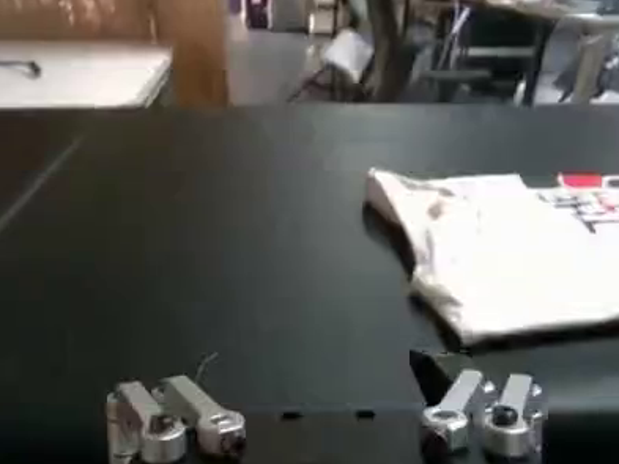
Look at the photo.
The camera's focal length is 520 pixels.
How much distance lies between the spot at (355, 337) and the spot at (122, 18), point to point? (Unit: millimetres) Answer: About 1310 millimetres.
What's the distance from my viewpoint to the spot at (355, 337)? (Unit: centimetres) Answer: About 32.5 centimetres.
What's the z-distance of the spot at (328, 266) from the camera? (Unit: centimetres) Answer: About 39.5 centimetres.
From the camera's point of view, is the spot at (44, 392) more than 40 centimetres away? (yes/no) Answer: No.
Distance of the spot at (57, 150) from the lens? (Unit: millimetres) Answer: About 612 millimetres.
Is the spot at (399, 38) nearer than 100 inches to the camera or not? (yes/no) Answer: Yes.
